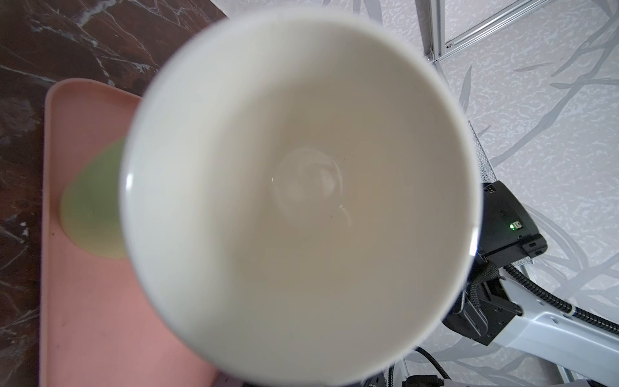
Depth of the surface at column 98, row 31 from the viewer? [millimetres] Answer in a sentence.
In camera coordinates, the surface at column 98, row 31 has a depth of 230 millimetres.
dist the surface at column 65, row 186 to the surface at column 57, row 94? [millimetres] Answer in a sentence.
From the surface at column 65, row 186 to the surface at column 57, row 94 it is 73 millimetres.
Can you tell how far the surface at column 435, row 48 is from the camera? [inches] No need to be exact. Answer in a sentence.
From where the picture was taken, the surface at column 435, row 48 is about 26 inches away.
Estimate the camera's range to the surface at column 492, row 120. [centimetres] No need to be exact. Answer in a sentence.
In this image, the depth of the surface at column 492, row 120 is roughly 64 centimetres.
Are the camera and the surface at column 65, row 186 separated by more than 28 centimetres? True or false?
False.
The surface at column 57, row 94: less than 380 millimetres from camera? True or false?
True.
